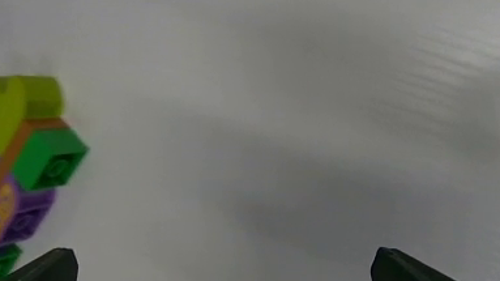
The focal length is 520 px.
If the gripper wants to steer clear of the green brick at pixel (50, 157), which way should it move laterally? right
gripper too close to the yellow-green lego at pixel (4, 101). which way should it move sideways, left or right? right
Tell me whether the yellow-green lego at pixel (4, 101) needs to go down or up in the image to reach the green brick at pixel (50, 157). down
